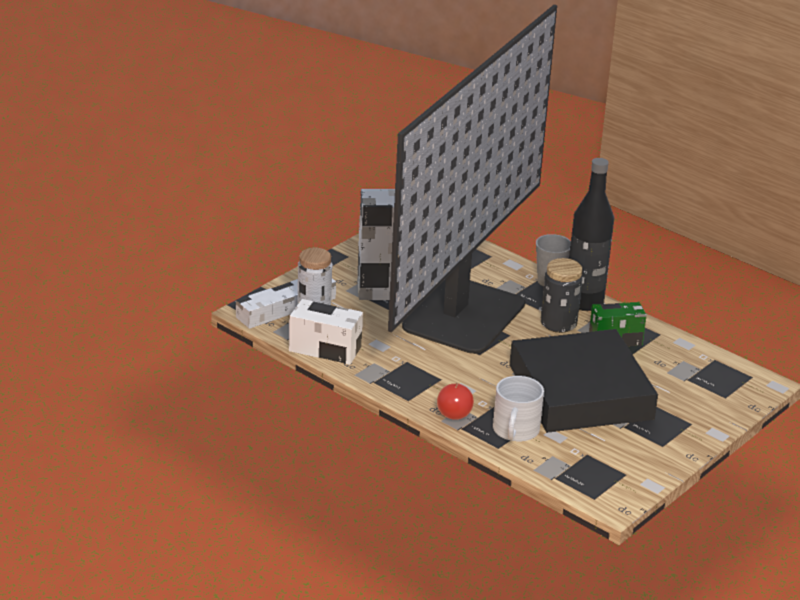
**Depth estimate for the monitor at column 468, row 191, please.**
approximately 3.44 meters

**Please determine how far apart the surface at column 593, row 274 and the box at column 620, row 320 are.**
approximately 0.13 meters

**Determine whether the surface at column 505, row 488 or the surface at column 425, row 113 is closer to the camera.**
the surface at column 425, row 113

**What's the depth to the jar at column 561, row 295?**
approximately 3.54 meters

